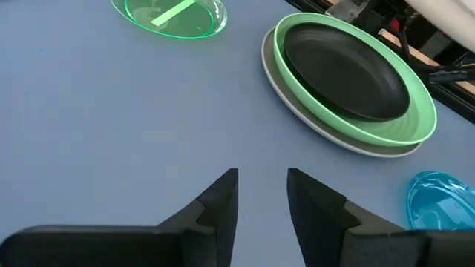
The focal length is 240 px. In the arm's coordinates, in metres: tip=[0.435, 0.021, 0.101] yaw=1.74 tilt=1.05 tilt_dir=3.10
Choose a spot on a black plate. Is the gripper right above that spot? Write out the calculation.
Black plate: pixel (345, 70)
Where the gripper would land: (208, 238)
Offset right in the image ≈ 0.181 m
Offset up in the image ≈ 0.247 m
Image right, in the arm's axes = (cos(yaw), sin(yaw)) = (cos(1.74), sin(1.74)) = (-0.168, 0.986)
Image up, in the arm's axes = (-sin(yaw), cos(yaw)) = (-0.986, -0.168)
Move = offset right * image right + offset up * image up = 0.181 * (-0.168, 0.986) + 0.247 * (-0.986, -0.168) = (-0.274, 0.137) m
Goal = tip + move = (0.435, 0.021) + (-0.274, 0.137) = (0.161, 0.158) m
Length of the move = sqrt((-0.274)^2 + 0.137^2) = 0.306 m
Lined up (within 0.02 m)? 0.306 >= 0.02, so no
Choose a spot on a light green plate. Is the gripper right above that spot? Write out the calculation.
Light green plate: pixel (417, 118)
Where the gripper would land: (208, 238)
Offset right in the image ≈ 0.268 m
Offset up in the image ≈ 0.168 m
Image right, in the arm's axes = (cos(yaw), sin(yaw)) = (cos(1.74), sin(1.74)) = (-0.168, 0.986)
Image up, in the arm's axes = (-sin(yaw), cos(yaw)) = (-0.986, -0.168)
Move = offset right * image right + offset up * image up = 0.268 * (-0.168, 0.986) + 0.168 * (-0.986, -0.168) = (-0.211, 0.236) m
Goal = tip + move = (0.435, 0.021) + (-0.211, 0.236) = (0.224, 0.257) m
Length of the move = sqrt((-0.211)^2 + 0.236^2) = 0.317 m
Lined up (within 0.02 m)? 0.317 >= 0.02, so no
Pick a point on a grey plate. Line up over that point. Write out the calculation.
Grey plate: pixel (356, 145)
Where the gripper would land: (208, 238)
Offset right in the image ≈ 0.157 m
Offset up in the image ≈ 0.108 m
Image right, in the arm's axes = (cos(yaw), sin(yaw)) = (cos(1.74), sin(1.74)) = (-0.168, 0.986)
Image up, in the arm's axes = (-sin(yaw), cos(yaw)) = (-0.986, -0.168)
Move = offset right * image right + offset up * image up = 0.157 * (-0.168, 0.986) + 0.108 * (-0.986, -0.168) = (-0.133, 0.137) m
Goal = tip + move = (0.435, 0.021) + (-0.133, 0.137) = (0.302, 0.158) m
Length of the move = sqrt((-0.133)^2 + 0.137^2) = 0.191 m
Already lined up (within 0.02 m)? 0.191 >= 0.02, so no
